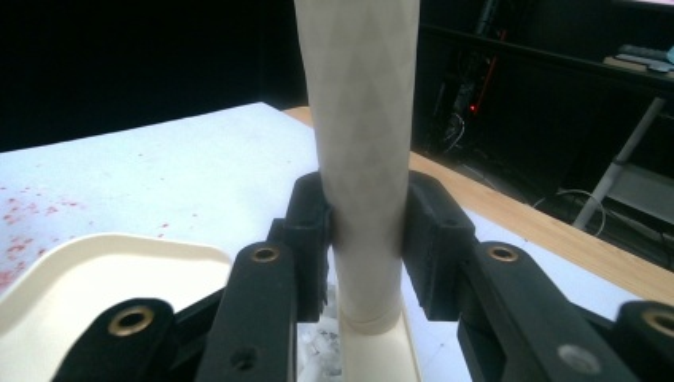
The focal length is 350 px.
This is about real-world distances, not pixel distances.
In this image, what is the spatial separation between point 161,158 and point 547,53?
0.911 m

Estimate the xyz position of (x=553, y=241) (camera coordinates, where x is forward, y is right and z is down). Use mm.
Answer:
(334, 211, 49)

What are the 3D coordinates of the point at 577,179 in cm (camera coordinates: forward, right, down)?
(138.8, 97.7, -4.7)

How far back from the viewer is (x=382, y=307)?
117 mm

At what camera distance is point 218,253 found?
0.243 metres

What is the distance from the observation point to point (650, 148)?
116.3cm

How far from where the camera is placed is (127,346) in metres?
0.052

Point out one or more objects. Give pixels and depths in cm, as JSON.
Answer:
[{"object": "brush", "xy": [363, 159], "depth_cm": 7.8}]

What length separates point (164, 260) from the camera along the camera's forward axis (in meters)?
0.236

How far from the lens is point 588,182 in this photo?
1.354 metres

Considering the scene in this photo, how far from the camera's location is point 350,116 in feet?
0.239

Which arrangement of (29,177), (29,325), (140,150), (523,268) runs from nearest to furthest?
(523,268), (29,325), (29,177), (140,150)

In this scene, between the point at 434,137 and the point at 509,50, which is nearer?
the point at 509,50

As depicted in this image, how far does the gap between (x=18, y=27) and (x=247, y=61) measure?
60.1 cm

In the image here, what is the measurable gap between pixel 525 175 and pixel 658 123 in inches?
20.92

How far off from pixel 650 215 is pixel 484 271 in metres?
1.597

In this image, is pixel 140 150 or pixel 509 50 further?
pixel 509 50

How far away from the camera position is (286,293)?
6.0 centimetres
